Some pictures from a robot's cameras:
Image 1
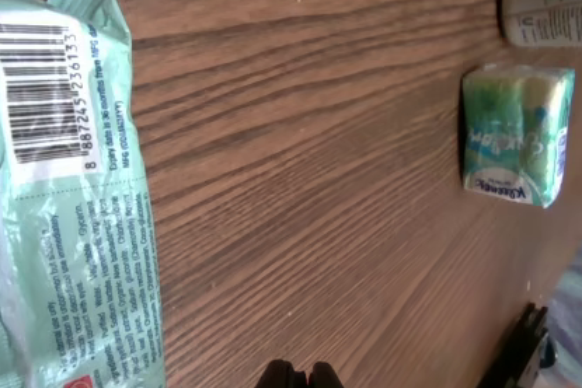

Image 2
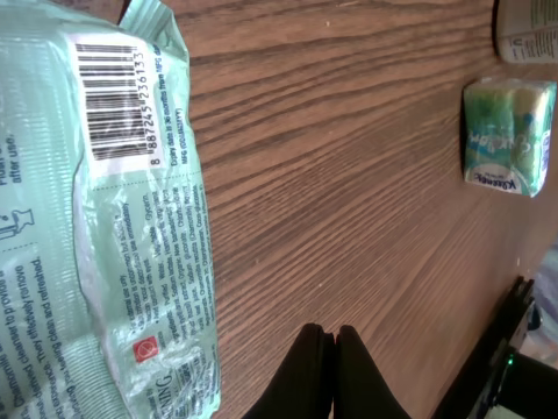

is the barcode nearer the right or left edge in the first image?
Left
